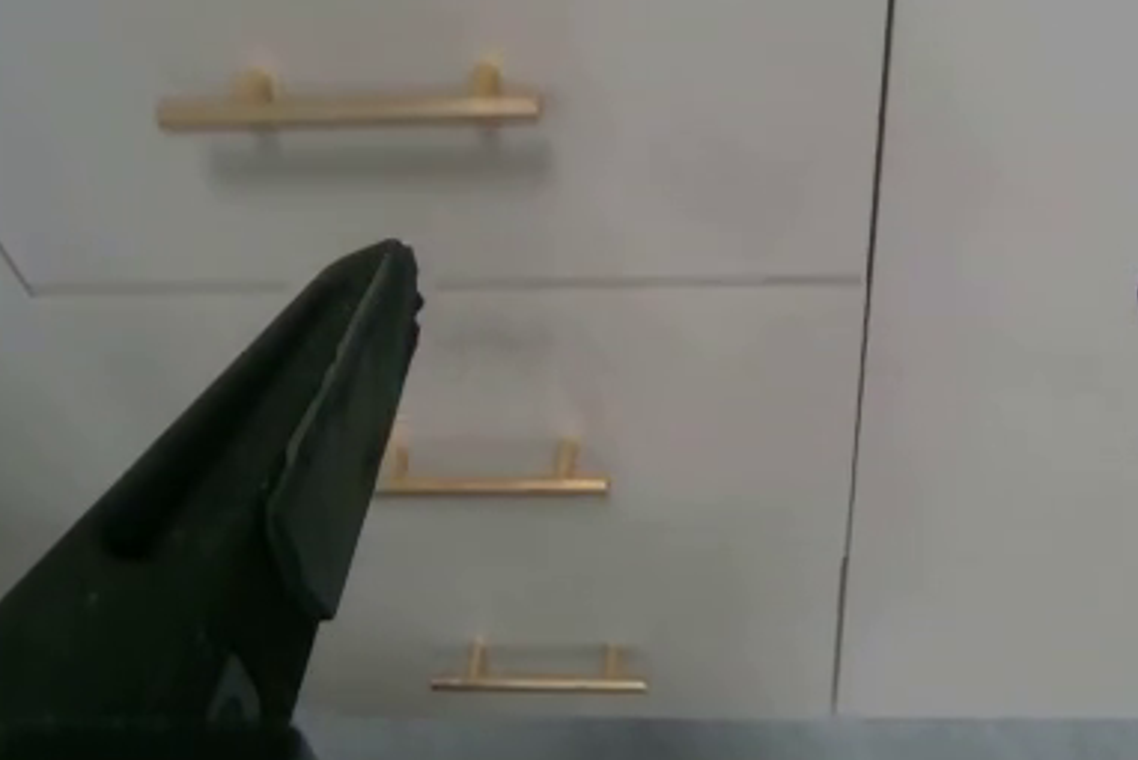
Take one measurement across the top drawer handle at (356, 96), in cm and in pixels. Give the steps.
Actual span ~ 14.5 cm
Opposite edges: (165, 100), (531, 94)
Span in the image = sqrt((531 - 165)**2 + (100 - 94)**2) = 366 px
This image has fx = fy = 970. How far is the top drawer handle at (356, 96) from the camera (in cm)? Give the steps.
Distance = focal length * actual span / span in the image = 970 * 14.5 / 366 = 38.4 cm
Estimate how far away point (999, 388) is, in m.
0.479
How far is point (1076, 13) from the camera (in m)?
0.339
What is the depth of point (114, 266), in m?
0.441
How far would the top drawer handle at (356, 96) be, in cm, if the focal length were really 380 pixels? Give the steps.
Distance = focal length * actual span / span in the image = 380 * 14.5 / 366 = 15.1 cm
